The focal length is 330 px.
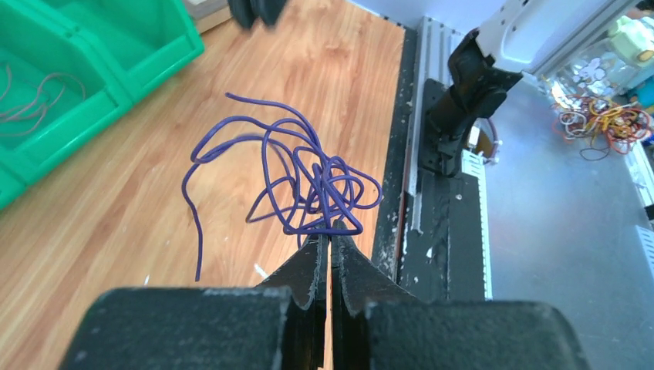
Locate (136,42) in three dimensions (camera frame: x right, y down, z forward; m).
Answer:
(-0.247, -0.185, 0.416)

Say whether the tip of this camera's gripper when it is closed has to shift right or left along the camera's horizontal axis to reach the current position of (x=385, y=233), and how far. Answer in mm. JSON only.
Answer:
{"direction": "right", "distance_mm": 70}

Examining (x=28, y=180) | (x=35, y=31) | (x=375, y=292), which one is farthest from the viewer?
(x=35, y=31)

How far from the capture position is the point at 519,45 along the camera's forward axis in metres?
0.386

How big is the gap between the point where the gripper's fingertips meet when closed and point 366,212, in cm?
27.0

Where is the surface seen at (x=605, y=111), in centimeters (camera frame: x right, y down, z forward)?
(52.4, -14.8, 63.3)

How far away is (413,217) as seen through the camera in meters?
0.438

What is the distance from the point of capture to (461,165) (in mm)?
516

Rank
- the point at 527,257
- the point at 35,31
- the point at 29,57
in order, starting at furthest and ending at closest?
the point at 527,257
the point at 29,57
the point at 35,31

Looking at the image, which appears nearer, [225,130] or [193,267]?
[193,267]

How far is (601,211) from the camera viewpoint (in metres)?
0.590

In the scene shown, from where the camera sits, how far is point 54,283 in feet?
0.899

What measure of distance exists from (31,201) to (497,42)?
1.679 feet

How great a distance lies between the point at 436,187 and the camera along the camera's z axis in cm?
47.7

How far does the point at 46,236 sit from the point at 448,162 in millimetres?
478

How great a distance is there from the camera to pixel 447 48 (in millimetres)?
677

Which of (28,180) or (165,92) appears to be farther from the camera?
(165,92)

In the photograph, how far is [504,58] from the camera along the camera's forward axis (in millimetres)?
393

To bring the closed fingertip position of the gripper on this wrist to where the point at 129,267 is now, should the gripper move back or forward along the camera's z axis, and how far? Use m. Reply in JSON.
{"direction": "forward", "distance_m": 0.150}

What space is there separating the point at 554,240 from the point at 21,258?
64.6 centimetres

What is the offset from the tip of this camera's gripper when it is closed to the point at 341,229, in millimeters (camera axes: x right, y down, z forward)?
(5, -2, -24)

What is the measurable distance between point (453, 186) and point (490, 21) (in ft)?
0.720

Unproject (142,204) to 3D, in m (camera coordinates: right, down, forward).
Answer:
(-0.189, 0.016, 0.329)

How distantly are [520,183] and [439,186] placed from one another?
16.9cm

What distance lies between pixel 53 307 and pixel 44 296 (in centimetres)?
1.2

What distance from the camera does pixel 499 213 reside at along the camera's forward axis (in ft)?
1.628

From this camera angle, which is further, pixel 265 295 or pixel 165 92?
pixel 165 92
